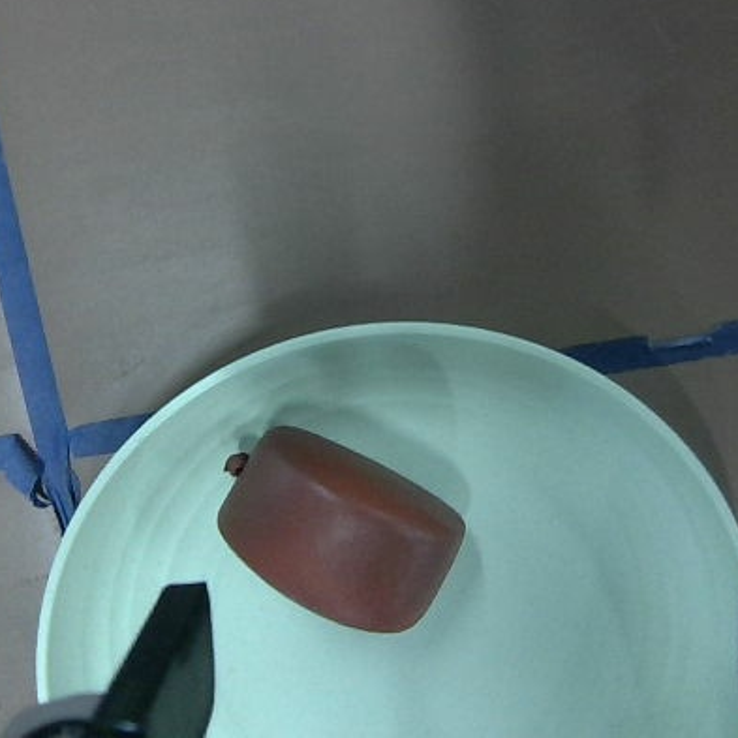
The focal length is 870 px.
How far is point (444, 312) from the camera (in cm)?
25.2
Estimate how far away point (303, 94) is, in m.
0.242
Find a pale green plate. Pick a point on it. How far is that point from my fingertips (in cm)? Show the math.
Where the fingertips would meet: at (470, 603), depth ≈ 16.0 cm
Pale green plate: at (583, 616), depth ≈ 25.8 cm
Forward = object depth − fingertip depth = 25.8 − 16.0 = 9.8 cm
Right of the fingertips ≈ 4.1 cm
Down from the fingertips ≈ 3.9 cm
Total distance = √(forward² + right² + down²) = √(9.8² + 4.1² + 3.9²) = 11.3 cm
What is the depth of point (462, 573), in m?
0.256
